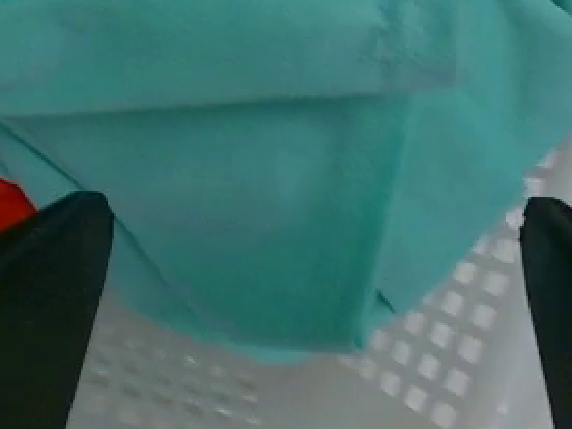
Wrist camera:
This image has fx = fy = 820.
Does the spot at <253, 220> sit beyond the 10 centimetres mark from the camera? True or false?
True
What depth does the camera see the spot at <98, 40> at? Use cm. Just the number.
16.4
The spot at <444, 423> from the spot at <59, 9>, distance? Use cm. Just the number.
16.6
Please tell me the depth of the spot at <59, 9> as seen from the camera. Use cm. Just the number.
15.9
